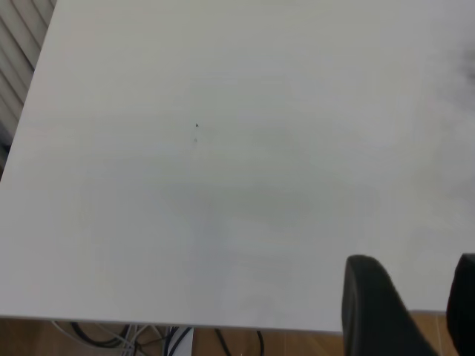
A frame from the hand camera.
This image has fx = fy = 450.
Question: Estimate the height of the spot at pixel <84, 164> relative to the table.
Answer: ~0 mm

